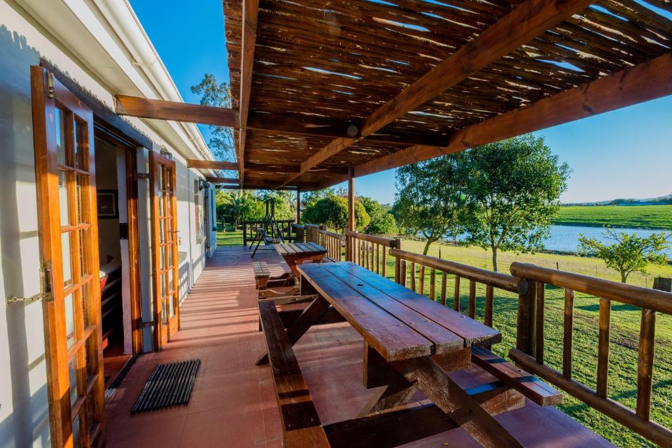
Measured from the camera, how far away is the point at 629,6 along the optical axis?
1.31 meters

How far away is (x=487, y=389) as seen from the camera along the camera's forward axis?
1.57 meters

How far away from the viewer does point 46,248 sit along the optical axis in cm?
133

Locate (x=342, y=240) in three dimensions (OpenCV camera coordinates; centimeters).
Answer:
(11, 29, 531)

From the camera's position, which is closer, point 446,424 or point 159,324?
point 446,424

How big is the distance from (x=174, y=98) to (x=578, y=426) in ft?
13.3

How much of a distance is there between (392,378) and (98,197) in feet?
15.2

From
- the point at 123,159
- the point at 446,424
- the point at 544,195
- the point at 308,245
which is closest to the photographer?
the point at 446,424

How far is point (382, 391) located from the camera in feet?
5.45

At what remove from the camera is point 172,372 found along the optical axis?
106 inches

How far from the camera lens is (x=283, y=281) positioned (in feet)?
14.4

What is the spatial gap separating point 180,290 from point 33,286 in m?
3.49

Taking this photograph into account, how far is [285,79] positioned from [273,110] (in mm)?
678

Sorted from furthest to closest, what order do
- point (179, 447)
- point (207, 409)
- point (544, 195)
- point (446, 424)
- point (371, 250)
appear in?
point (544, 195) → point (371, 250) → point (207, 409) → point (179, 447) → point (446, 424)

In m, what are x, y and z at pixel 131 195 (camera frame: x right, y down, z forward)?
(-1.97, -0.27, 2.92)

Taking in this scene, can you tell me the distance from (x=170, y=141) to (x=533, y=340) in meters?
4.72

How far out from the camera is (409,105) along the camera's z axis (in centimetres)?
218

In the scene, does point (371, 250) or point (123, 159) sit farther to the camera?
point (371, 250)

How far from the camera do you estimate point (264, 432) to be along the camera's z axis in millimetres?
1963

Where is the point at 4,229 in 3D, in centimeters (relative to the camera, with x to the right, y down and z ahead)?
(-139, 2, 127)

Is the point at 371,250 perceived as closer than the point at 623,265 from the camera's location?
Yes

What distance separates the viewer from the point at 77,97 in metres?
1.72

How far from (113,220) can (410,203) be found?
7666 millimetres
